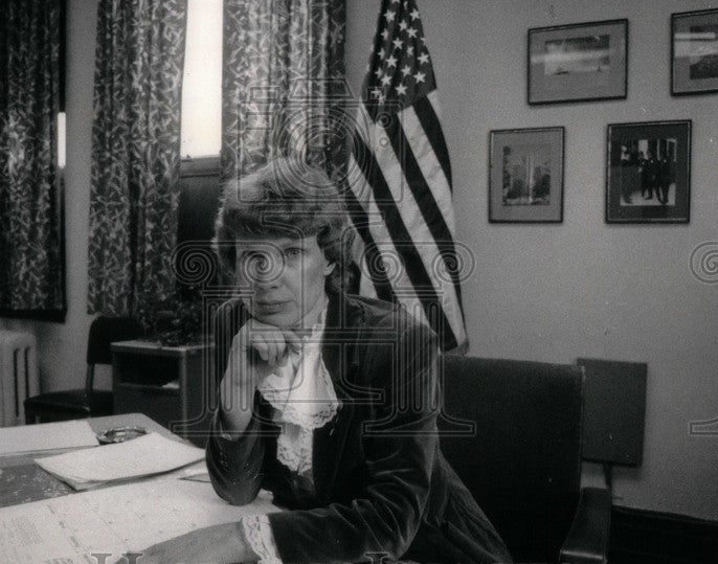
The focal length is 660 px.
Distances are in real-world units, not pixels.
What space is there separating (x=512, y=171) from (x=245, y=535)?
6.85ft

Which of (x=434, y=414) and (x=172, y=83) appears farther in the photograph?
(x=172, y=83)

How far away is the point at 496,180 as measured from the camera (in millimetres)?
2608

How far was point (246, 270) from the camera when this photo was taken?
0.95 m

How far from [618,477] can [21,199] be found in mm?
2959

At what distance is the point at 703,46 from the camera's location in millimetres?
2332

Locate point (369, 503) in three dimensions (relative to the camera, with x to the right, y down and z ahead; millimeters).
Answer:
(13, 280, 837)

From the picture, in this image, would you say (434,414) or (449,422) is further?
(449,422)

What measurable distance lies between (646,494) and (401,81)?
1720 millimetres

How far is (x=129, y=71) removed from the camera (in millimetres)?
3015

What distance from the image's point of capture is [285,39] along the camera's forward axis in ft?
8.51

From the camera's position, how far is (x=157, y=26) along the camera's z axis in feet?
9.46

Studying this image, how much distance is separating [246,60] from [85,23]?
4.08 ft

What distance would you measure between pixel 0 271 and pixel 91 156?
0.74 metres

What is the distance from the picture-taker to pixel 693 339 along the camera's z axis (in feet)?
7.86

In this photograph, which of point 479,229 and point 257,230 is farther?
point 479,229

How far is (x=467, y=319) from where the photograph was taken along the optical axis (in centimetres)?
268

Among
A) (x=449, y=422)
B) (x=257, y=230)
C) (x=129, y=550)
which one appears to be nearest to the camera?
(x=129, y=550)

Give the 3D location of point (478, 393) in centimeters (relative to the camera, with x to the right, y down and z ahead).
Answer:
(23, 22, 128)

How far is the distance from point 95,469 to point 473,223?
188 centimetres

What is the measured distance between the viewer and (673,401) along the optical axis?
2.41 metres

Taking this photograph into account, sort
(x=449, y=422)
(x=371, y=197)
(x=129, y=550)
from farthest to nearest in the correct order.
(x=371, y=197)
(x=449, y=422)
(x=129, y=550)

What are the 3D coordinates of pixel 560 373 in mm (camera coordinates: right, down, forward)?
(367, 166, 1226)
